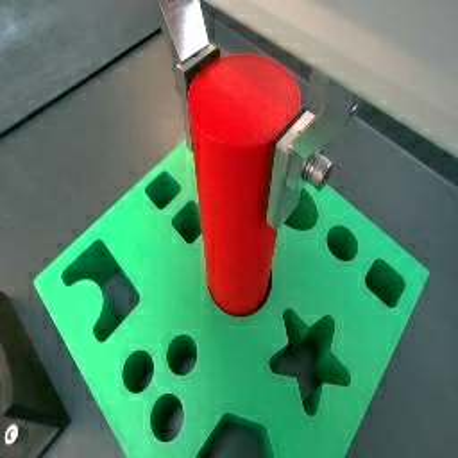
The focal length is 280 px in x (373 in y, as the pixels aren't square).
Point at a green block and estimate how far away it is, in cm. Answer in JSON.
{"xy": [129, 299], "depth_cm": 26.5}
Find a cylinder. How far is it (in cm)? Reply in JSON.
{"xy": [238, 106], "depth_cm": 11.9}
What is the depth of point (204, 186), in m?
0.13
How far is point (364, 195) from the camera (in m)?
0.32
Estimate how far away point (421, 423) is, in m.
0.23
